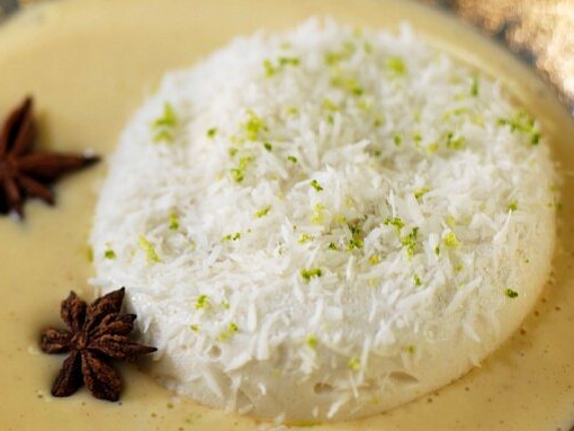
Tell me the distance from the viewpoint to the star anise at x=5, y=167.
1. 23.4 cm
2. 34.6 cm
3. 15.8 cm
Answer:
2
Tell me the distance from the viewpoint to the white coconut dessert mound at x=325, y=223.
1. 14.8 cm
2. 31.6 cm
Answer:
2
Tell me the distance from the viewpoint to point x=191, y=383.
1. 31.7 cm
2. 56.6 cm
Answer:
1
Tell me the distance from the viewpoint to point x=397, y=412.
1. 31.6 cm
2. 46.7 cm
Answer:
1
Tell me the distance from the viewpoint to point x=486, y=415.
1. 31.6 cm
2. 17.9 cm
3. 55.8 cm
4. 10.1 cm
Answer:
1
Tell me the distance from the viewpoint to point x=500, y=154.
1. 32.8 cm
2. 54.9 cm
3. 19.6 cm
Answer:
1
